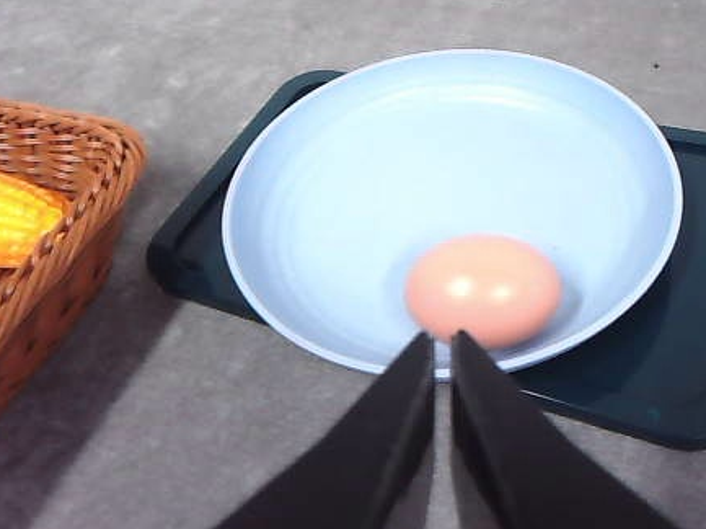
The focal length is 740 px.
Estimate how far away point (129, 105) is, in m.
0.447
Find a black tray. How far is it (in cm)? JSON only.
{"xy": [662, 377], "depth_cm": 27.9}
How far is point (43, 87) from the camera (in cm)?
47.0
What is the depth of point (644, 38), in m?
0.441
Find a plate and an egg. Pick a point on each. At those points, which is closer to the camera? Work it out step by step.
Plate: pixel (423, 149), depth ≈ 37.6 cm
Egg: pixel (488, 288), depth ≈ 26.8 cm
Depths: 26.8 < 37.6
Answer: egg
